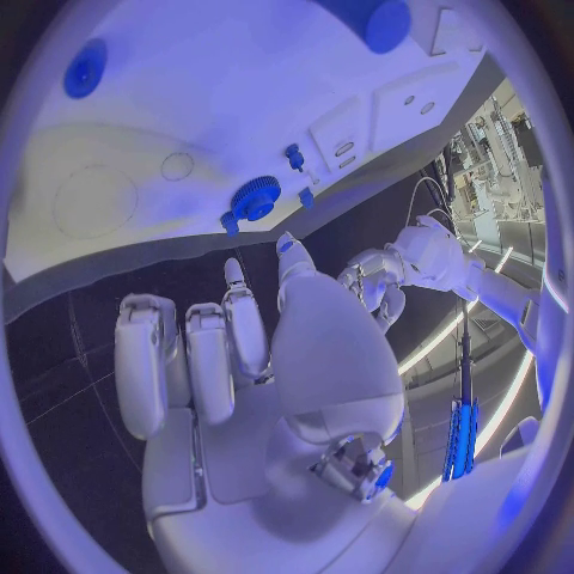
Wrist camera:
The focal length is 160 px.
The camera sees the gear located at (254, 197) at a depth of 16.0 centimetres.
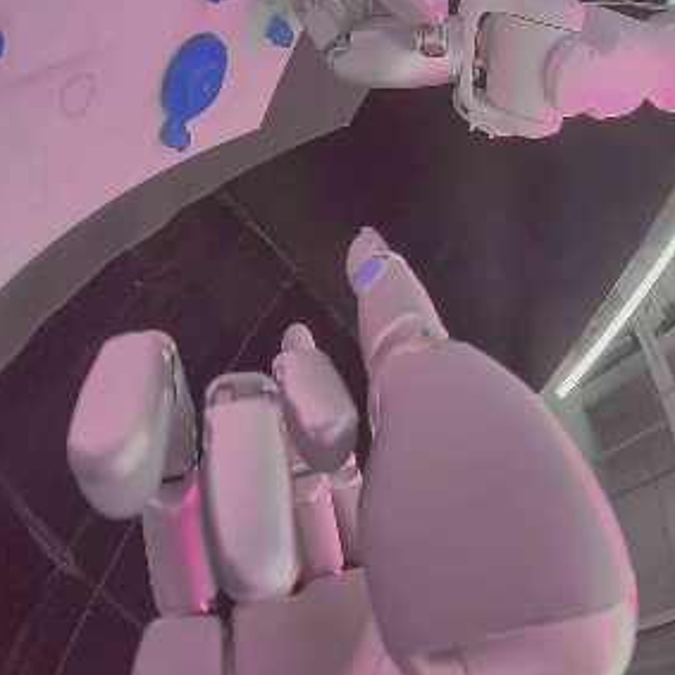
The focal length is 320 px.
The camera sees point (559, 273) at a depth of 102.1 centimetres.
